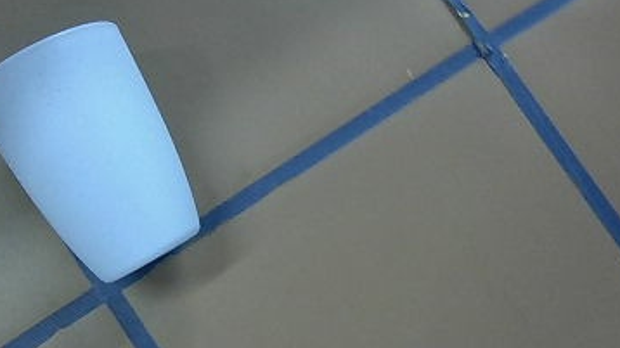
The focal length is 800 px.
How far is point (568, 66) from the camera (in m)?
0.44
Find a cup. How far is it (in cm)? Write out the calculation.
Pixel: (68, 113)
Edge pixels: (32, 46), (149, 260)
Apparent size = sqrt((149 - 32)^2 + (260 - 46)^2) = 244 px
Real size: about 10.6 cm
Depth = focal length * real size / apparent size = 800 * 10.6 / 244 = 34.8 cm
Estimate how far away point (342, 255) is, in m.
0.42
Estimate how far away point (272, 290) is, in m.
0.41
